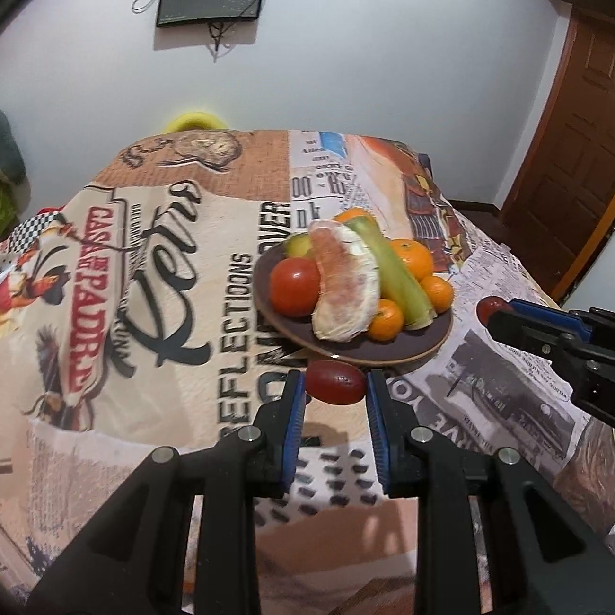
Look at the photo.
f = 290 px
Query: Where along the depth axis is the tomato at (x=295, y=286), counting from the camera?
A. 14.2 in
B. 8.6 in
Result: B
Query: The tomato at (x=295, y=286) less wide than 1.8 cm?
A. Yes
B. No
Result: B
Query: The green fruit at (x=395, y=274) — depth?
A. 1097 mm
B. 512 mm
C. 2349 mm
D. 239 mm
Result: D
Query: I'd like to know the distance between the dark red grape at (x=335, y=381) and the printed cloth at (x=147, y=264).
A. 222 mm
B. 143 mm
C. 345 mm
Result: A
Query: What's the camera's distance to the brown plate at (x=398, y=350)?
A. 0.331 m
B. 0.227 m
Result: B
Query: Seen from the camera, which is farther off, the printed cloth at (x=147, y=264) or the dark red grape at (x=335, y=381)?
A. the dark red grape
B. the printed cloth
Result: B
